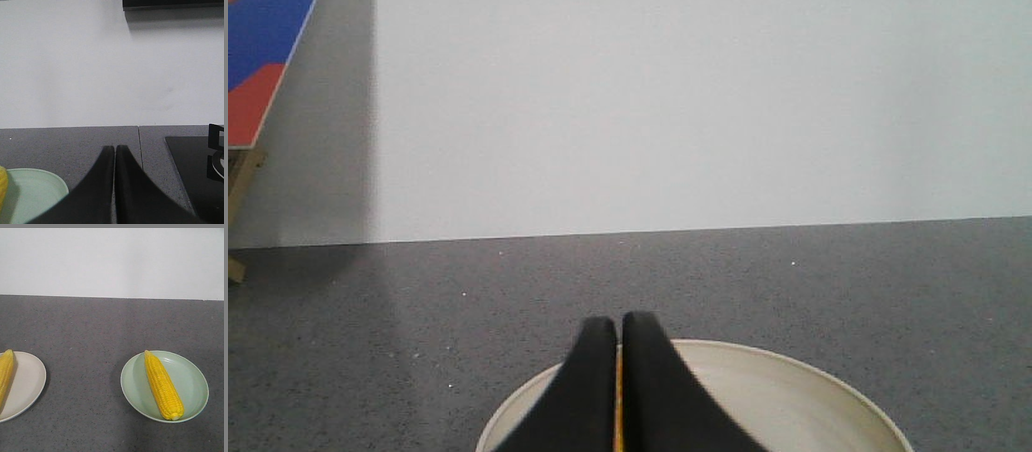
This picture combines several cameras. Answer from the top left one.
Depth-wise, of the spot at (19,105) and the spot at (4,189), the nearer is the spot at (4,189).
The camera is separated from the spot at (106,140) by 56 cm.
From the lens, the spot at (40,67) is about 64 cm away.
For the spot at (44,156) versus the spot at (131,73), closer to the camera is the spot at (44,156).
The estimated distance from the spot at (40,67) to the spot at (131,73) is 25 cm.
